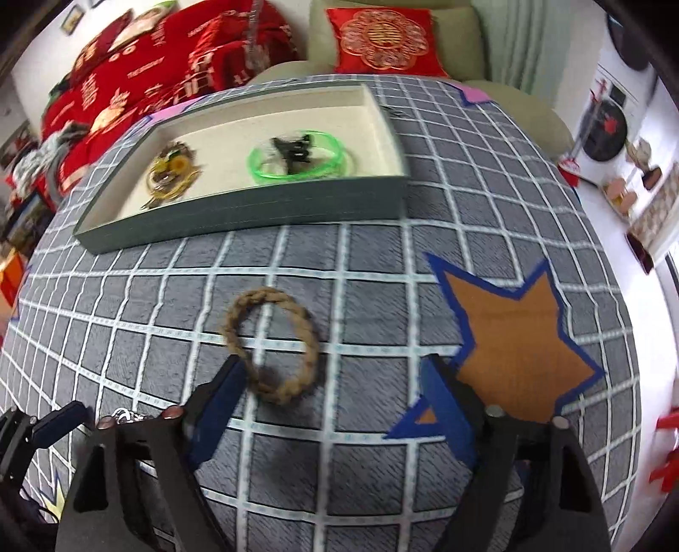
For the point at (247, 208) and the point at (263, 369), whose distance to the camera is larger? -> The point at (247, 208).
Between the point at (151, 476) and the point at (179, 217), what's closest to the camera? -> The point at (151, 476).
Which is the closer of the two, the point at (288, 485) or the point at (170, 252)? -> The point at (288, 485).
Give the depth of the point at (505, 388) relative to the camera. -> About 10.5cm.
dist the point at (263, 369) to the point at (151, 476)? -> About 9.7cm.
